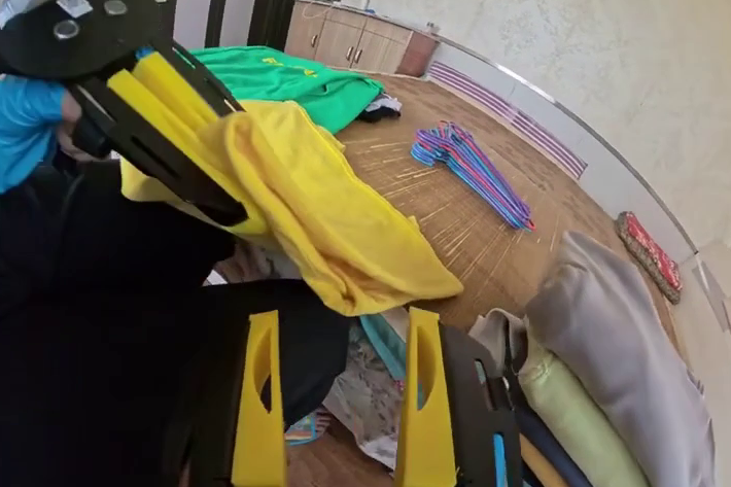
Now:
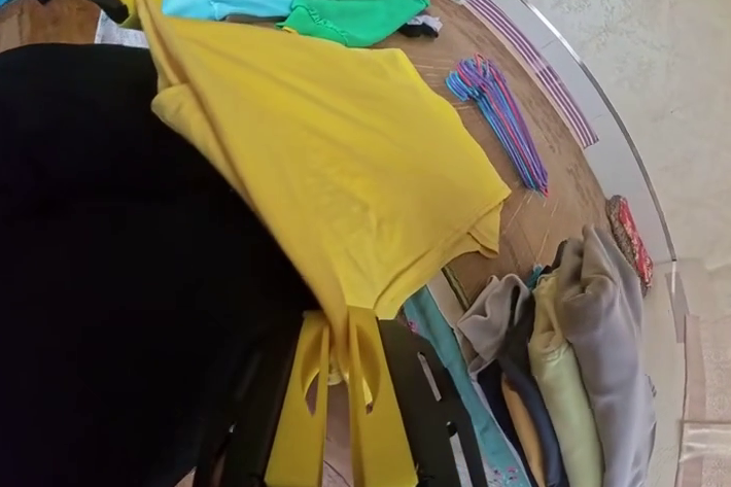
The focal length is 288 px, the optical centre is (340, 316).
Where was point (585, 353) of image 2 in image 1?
[572, 357]
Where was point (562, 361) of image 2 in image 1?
[552, 376]
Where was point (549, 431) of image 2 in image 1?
[570, 467]
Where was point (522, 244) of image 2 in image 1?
[516, 282]
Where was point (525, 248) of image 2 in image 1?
[521, 285]
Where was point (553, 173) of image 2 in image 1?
[544, 209]
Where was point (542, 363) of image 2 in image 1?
[529, 386]
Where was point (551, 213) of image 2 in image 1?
[549, 247]
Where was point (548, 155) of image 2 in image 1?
[536, 195]
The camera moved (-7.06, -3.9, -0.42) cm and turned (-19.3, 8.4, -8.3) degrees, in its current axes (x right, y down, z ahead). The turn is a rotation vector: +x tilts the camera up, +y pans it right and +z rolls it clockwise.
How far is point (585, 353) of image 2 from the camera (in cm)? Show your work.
Same point in image 1: (572, 357)
Lens distortion: too large to triangulate
Estimated depth ≈ 18.4 cm
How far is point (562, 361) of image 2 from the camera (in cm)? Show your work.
Same point in image 1: (552, 376)
Lens distortion: too large to triangulate
Estimated depth ≈ 20.4 cm
